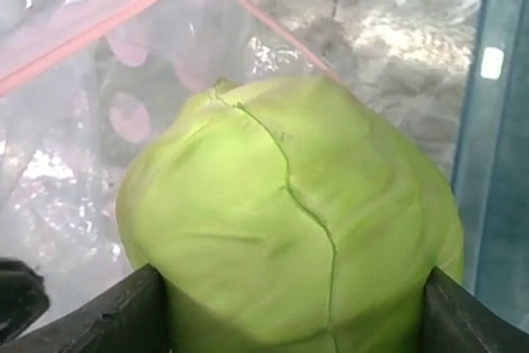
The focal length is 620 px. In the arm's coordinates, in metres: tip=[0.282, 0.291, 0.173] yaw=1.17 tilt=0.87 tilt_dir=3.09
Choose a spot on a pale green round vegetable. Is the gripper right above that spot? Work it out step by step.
Pale green round vegetable: pixel (292, 221)
Spot straight below the gripper: (291, 279)
Error right in the image ≈ 0.012 m
Error up in the image ≈ 0.017 m
Image right, in the arm's axes = (cos(yaw), sin(yaw)) = (cos(1.17), sin(1.17)) = (0.390, 0.921)
Image up, in the arm's axes = (-sin(yaw), cos(yaw)) = (-0.921, 0.390)
Move = error right × image right + error up × image up = 0.012 × (0.390, 0.921) + 0.017 × (-0.921, 0.390) = (-0.011, 0.018) m
Target = tip + move = (0.282, 0.291) + (-0.011, 0.018) = (0.271, 0.309) m
Distance to move = √((-0.011)² + 0.018²) = 0.021 m
Lined up (within 0.02 m)? 0.021 ≥ 0.02, so no
